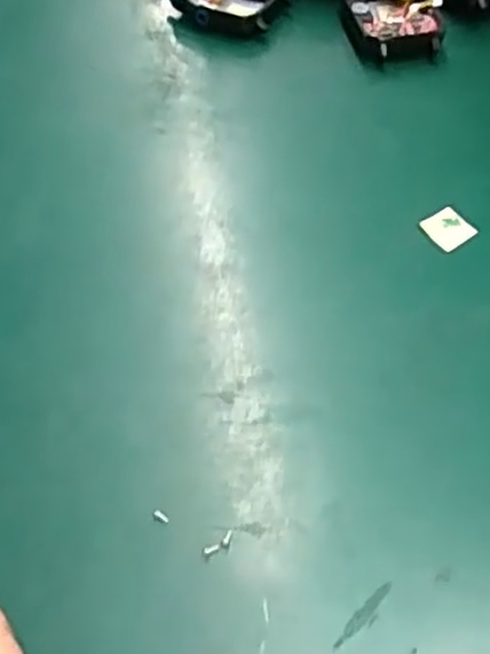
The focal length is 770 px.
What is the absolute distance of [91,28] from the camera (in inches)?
13.78

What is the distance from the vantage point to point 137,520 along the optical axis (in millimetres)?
207

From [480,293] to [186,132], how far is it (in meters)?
0.130

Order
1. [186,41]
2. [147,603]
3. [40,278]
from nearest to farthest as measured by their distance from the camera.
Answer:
[147,603], [40,278], [186,41]

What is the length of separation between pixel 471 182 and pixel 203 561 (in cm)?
16.7

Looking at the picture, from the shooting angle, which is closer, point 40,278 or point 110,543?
point 110,543

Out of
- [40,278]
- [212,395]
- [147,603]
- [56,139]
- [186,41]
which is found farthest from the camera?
[186,41]

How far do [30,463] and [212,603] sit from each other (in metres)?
0.066

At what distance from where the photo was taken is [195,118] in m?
0.309

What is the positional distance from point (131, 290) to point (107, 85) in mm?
106

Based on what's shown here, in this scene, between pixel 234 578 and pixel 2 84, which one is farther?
pixel 2 84

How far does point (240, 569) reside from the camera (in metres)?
0.198

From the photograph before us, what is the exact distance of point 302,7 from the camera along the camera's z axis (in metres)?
0.345

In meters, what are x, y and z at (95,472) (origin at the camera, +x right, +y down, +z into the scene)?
(-0.041, 0.041, 0.217)

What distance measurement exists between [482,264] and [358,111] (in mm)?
86

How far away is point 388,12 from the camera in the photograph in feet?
1.107

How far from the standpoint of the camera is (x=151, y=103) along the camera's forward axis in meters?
0.313

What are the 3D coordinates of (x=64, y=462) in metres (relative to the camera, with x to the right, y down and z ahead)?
(-0.050, 0.038, 0.220)

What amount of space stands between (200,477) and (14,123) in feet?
0.574

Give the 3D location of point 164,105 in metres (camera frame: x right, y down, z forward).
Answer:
(-0.030, -0.084, 0.311)

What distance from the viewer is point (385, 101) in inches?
12.17

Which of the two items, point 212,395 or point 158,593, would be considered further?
point 212,395

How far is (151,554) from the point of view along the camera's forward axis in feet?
0.663
